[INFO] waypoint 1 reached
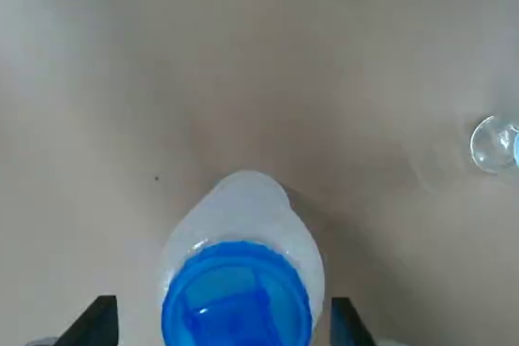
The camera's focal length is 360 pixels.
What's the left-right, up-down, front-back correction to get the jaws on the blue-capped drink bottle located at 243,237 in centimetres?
right by 0.7 cm, then up by 2.7 cm, then forward by 0.7 cm

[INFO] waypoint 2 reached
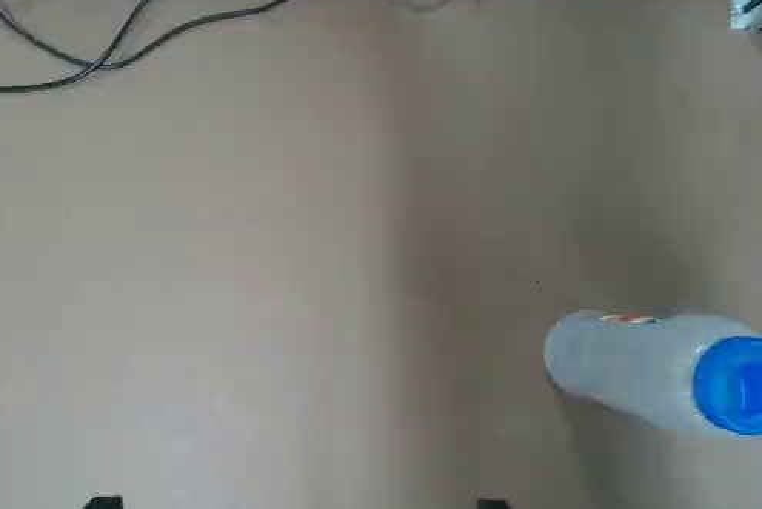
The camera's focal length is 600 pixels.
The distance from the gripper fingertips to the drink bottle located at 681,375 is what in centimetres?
approximately 35.4 cm

